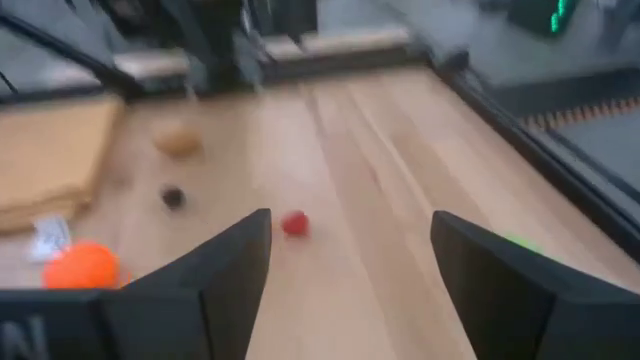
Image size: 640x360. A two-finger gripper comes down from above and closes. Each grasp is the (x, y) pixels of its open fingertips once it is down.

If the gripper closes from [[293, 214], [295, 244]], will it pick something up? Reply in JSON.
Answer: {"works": true}

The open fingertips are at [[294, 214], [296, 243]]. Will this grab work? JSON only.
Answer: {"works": true}

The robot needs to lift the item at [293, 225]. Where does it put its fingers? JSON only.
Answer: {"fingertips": [[267, 235], [319, 215]]}

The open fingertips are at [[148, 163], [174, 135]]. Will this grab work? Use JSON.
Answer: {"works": true}

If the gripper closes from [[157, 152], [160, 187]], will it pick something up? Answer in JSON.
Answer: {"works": false, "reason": "finger_hits_object"}

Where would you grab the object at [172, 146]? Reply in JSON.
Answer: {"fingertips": [[147, 158], [209, 135]]}

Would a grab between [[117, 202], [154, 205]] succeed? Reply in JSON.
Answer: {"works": false, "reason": "misses"}

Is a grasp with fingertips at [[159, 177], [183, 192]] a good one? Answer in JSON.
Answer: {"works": false, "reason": "finger_hits_object"}

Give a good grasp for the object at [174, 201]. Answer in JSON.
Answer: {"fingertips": [[155, 210], [193, 193]]}

